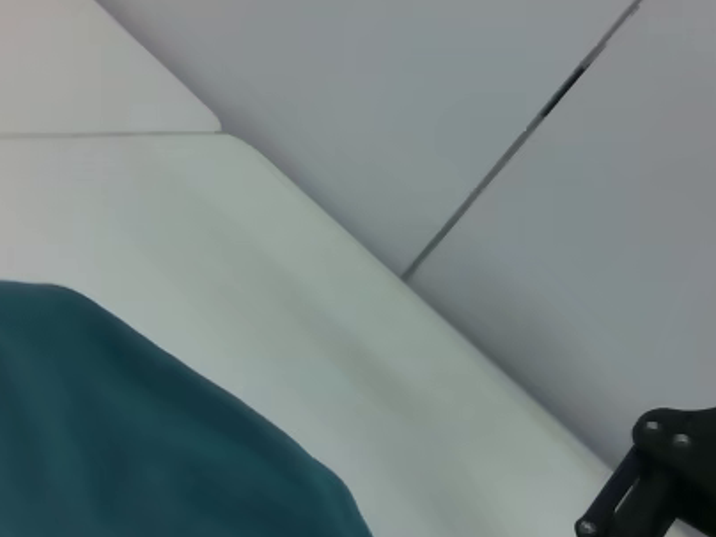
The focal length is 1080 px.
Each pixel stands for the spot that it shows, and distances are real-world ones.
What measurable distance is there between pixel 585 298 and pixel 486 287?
0.238ft

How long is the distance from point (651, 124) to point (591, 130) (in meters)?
0.040

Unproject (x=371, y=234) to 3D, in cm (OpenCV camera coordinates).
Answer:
(1.0, -2.6, 84.8)

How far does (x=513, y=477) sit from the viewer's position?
0.668 m

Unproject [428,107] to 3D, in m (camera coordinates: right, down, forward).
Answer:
(0.051, -0.120, 0.818)

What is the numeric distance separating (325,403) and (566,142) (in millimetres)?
307

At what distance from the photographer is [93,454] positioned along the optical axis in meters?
0.334

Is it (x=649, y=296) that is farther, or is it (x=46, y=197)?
(x=649, y=296)

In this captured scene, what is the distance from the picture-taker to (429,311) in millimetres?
818

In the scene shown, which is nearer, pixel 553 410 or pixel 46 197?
pixel 46 197

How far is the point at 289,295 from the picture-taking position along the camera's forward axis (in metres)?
0.670

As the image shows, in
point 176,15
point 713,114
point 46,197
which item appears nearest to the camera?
point 46,197

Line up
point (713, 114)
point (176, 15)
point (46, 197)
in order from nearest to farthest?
1. point (46, 197)
2. point (713, 114)
3. point (176, 15)

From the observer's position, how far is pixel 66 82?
2.329 ft

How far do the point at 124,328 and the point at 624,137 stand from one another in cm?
47.7

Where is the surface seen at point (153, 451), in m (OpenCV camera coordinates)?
(-0.068, 0.060, 0.351)

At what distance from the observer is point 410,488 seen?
1.862 feet

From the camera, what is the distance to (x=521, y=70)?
0.792 metres

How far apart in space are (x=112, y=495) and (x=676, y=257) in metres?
0.544

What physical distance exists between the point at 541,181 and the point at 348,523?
476 mm

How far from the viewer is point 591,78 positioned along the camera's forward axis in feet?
2.545

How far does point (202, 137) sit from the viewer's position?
803mm

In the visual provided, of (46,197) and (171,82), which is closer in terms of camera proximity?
(46,197)
